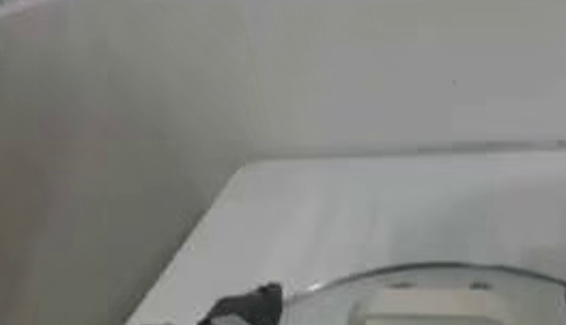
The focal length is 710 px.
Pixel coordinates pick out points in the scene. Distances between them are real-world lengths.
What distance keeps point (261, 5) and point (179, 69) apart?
110 millimetres

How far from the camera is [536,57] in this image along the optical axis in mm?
642

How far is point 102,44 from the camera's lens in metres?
0.740

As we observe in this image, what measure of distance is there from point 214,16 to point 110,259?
1.012 feet

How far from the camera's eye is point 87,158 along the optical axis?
31.18 inches

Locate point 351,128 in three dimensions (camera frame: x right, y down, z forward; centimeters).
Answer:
(7.1, -3.5, 71.2)

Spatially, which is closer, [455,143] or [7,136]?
[455,143]

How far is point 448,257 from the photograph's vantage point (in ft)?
1.687

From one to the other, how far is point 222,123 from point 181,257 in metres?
0.203

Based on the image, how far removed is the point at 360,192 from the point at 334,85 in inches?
4.85

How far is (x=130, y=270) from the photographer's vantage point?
833 mm

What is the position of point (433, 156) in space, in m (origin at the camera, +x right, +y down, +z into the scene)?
(0.151, -0.006, 0.691)

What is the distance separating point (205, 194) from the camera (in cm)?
77.8

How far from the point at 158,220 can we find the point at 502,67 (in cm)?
40.3

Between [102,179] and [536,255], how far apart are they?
48.4 cm

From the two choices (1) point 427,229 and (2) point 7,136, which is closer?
(1) point 427,229

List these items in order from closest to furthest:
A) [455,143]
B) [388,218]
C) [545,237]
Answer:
[545,237]
[388,218]
[455,143]

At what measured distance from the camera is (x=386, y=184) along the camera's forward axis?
648 mm

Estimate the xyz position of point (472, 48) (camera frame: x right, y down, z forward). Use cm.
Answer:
(18.1, -10.9, 65.4)

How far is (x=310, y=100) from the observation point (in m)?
0.712

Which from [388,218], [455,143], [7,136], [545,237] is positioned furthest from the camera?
[7,136]

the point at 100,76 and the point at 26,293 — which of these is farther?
the point at 26,293

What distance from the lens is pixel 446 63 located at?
0.665 metres
